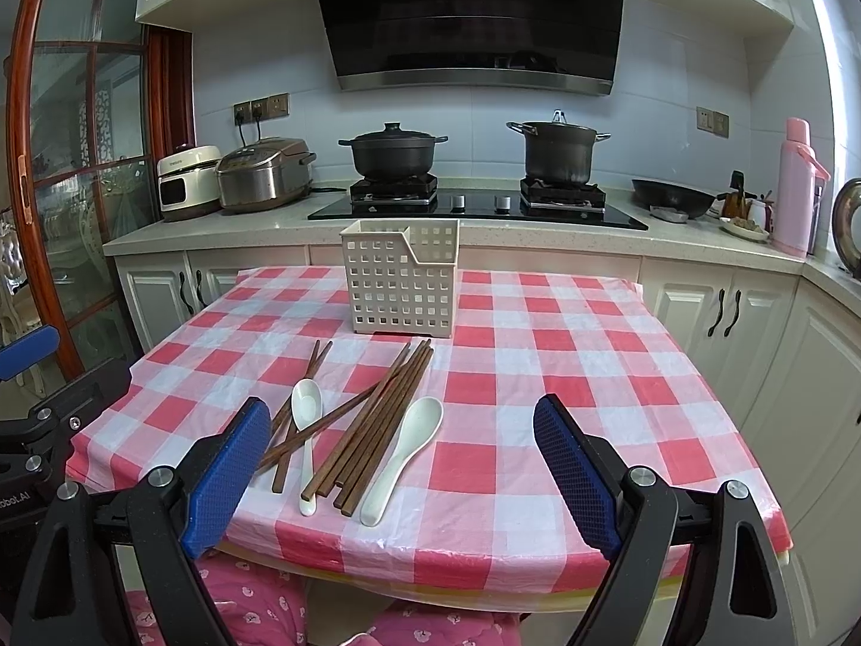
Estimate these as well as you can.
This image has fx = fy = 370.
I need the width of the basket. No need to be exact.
It's about 14 cm across.
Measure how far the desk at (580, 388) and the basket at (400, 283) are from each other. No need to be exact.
My estimate is 26 cm.
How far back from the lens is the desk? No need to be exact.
38 cm from the camera.
